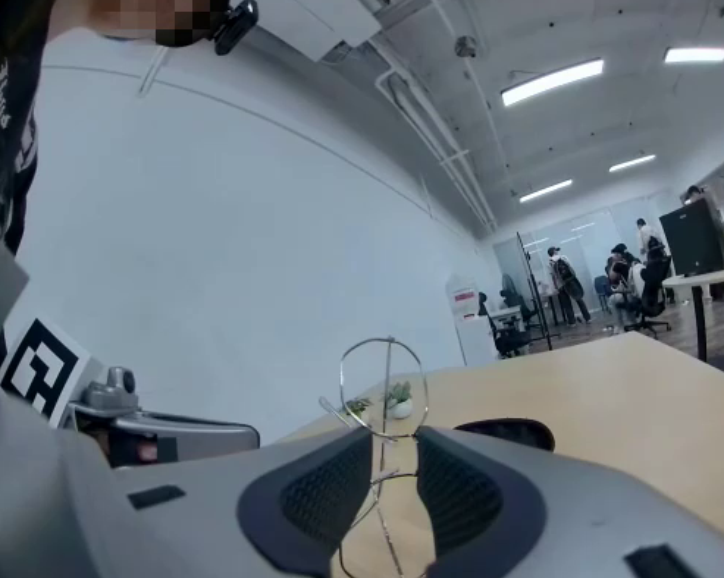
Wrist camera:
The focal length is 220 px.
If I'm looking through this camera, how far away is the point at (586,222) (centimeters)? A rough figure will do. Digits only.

312

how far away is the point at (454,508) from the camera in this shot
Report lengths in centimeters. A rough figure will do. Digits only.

6

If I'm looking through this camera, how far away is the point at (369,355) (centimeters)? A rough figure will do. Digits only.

103

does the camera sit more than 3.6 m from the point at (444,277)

no

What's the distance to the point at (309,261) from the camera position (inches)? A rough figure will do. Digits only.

38

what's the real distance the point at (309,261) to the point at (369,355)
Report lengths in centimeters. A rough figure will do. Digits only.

51

